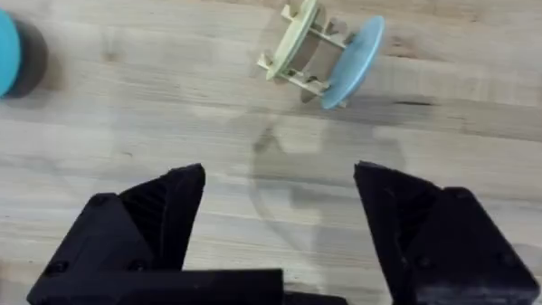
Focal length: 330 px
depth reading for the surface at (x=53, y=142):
45.3 cm
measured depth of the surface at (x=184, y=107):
44.4 cm
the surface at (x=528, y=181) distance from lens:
44.0 cm
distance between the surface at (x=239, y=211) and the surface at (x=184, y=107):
15.9 cm
